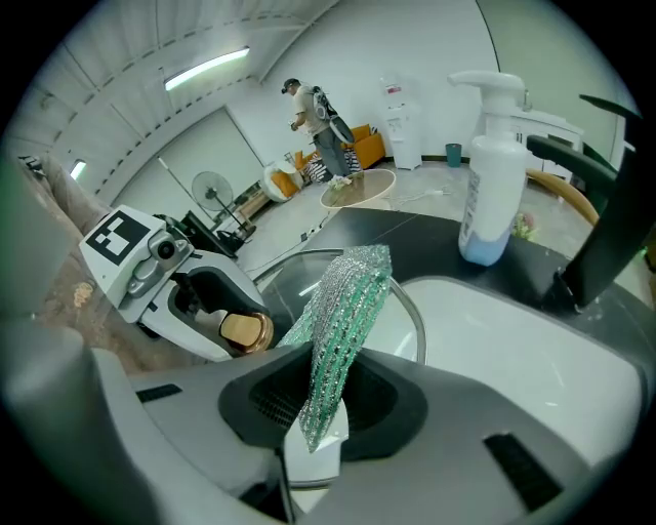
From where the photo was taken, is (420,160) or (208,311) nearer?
(208,311)

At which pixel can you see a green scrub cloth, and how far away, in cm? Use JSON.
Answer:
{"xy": [343, 317], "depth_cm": 6.9}

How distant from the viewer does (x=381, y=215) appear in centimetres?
25.3

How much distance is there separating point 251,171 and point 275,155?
67.6cm

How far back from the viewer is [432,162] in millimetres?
1793

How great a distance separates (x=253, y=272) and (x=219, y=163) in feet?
9.136

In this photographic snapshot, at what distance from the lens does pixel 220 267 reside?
0.426 ft

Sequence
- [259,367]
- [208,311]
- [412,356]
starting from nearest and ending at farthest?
[259,367] → [412,356] → [208,311]

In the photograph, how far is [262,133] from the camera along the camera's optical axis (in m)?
2.685

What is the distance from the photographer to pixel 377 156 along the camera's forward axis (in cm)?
220.5

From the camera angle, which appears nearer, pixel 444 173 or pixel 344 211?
pixel 344 211

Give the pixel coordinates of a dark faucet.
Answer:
[605, 226]

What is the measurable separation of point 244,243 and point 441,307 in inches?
119.33

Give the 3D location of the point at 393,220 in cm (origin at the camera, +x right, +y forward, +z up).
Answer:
(10.4, 23.4, 7.7)

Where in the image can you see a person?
[314, 118]

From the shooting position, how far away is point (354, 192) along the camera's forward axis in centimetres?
114.1

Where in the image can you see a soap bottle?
[492, 195]

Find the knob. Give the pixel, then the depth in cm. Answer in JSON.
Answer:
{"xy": [244, 330], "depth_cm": 11.8}

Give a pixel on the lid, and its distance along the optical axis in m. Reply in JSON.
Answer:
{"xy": [297, 275], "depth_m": 0.251}

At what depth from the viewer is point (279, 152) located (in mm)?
3050

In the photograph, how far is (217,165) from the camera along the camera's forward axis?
2.540m

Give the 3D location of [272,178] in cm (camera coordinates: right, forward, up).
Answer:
(-112.1, 270.6, 177.0)

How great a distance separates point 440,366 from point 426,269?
0.105m
